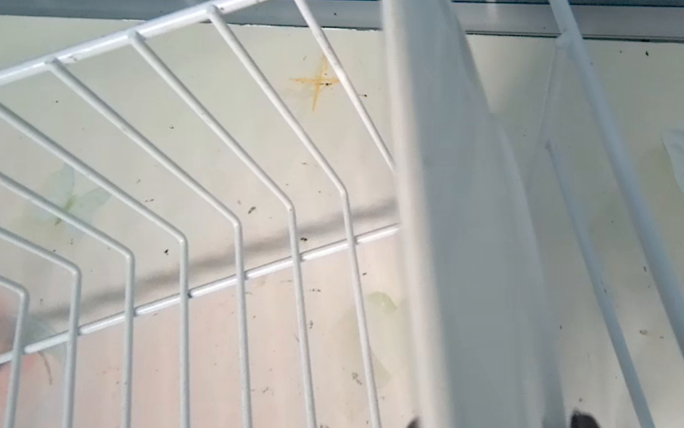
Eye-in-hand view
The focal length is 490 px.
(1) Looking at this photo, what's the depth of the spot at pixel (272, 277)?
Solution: 0.264 m
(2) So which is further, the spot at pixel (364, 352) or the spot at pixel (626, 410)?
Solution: the spot at pixel (364, 352)
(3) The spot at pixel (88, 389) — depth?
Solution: 0.285 m
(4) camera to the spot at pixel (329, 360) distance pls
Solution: 0.241 m
